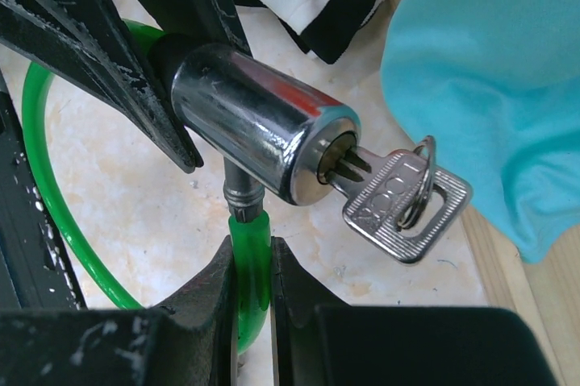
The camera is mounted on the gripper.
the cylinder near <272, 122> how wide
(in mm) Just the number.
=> 21
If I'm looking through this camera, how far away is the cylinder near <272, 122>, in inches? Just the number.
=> 2.6
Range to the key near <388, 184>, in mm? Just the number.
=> 65
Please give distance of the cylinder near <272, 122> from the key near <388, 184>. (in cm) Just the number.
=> 2.5
